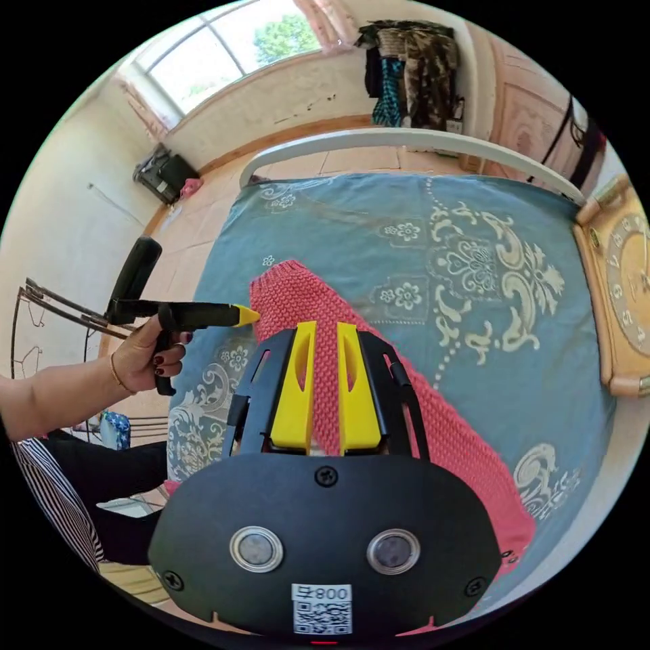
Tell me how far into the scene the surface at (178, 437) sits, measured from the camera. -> roughly 27.7 centimetres
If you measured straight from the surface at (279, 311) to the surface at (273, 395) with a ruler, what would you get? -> roughly 19.2 centimetres
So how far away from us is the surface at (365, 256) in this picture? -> roughly 26.6 centimetres
